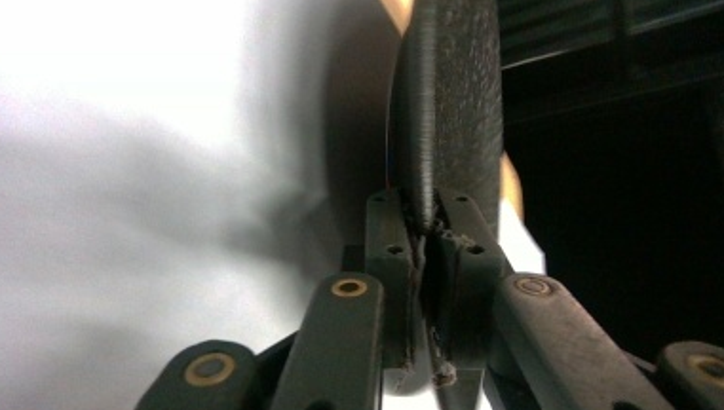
Estimate how far from the lens point x=356, y=289 is.
0.07 metres
What's the distance from my viewpoint to point x=591, y=37?
1.37 metres
Less than 0.79 metres between the lens and point x=538, y=152?
No
